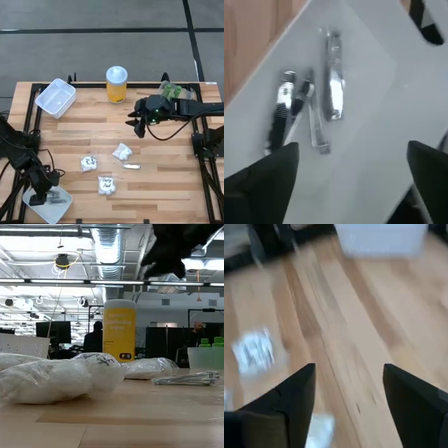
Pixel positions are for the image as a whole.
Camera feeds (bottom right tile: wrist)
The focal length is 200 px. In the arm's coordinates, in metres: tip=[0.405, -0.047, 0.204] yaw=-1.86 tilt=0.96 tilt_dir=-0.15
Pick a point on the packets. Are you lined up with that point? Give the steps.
Packets: at (253, 350)
Where the gripper would land if lowered straight down: (370, 432)
Gap right in the picture ≈ -0.193 m
Gap up in the picture ≈ 0.137 m
Picture right, in the arm's axes = (cos(yaw), sin(yaw)) = (cos(-1.86), sin(-1.86)) = (-0.285, -0.958)
Picture up, in the arm's axes = (-sin(yaw), cos(yaw)) = (0.958, -0.285)
Move = gap right × picture right + gap up × picture up = -0.193 × (-0.285, -0.958) + 0.137 × (0.958, -0.285) = (0.186, 0.146) m
Target = tip + move = (0.405, -0.047) + (0.186, 0.146) = (0.591, 0.099) m
Length of the move = √(0.186² + 0.146²) = 0.236 m
Lined up (within 0.02 m)? 0.236 ≥ 0.02, so no
